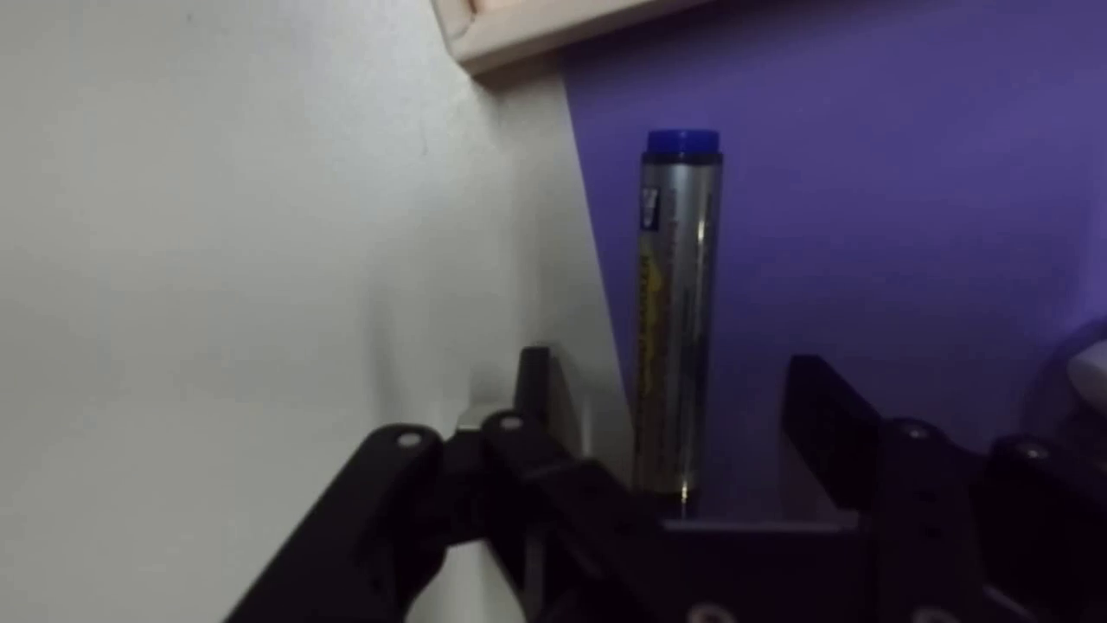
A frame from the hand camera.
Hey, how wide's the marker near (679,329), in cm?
Around 1.7 cm
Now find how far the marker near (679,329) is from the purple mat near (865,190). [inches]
Around 2.5 in
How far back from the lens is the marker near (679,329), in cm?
Around 15.0 cm
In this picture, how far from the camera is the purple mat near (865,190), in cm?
Around 16.3 cm
